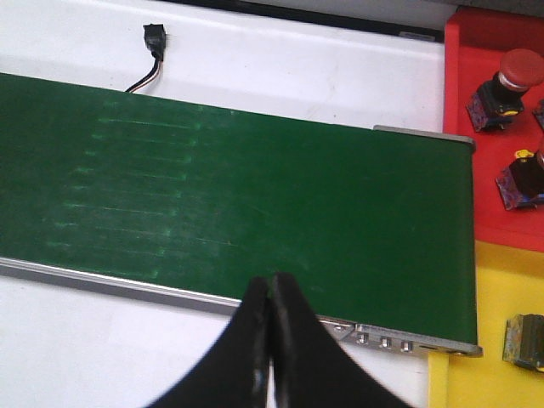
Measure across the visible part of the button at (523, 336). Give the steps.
True span ~ 3.7 cm
Edge pixels: (523, 314), (523, 367)
Apparent span = 367 - 314 = 53 px
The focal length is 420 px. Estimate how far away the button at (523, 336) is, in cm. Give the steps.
Distance from the camera = focal length * true span / apparent span = 420 * 3.7 / 53 = 29.3 cm
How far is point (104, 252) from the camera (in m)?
0.284
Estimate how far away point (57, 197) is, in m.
0.301
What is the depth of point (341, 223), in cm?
29.5
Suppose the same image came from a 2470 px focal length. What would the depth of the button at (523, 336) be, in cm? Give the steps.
Distance from the camera = focal length * true span / apparent span = 2470 * 3.7 / 53 = 172.4 cm
